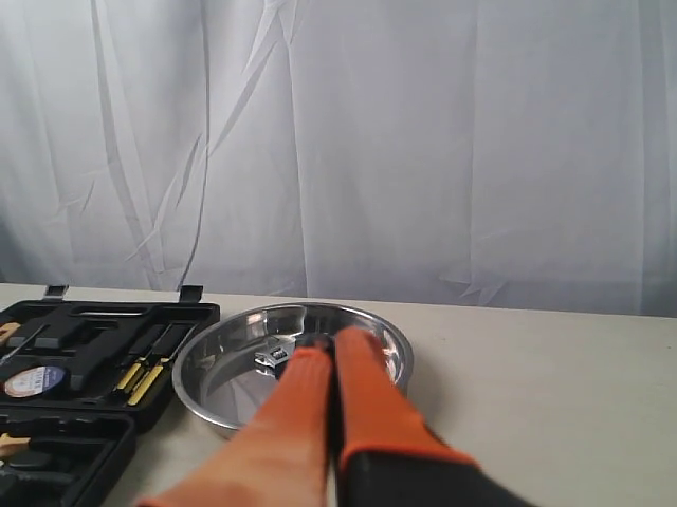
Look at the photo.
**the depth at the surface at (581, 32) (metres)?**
Approx. 0.626 metres

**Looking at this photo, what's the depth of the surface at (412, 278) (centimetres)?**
Approx. 77.8 centimetres

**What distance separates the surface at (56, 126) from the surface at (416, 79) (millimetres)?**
Approx. 556 millimetres

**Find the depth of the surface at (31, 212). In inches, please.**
Approx. 34.3 inches

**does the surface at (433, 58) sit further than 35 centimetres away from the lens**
Yes

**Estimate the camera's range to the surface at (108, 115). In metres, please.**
Approx. 0.796 metres

